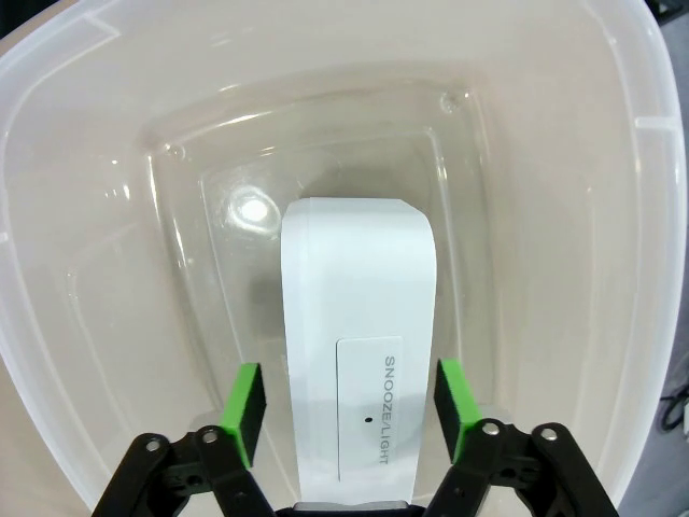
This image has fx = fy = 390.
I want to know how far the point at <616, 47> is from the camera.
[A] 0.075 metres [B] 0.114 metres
A
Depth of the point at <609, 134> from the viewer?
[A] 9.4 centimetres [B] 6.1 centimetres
A
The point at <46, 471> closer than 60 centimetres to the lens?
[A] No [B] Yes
B
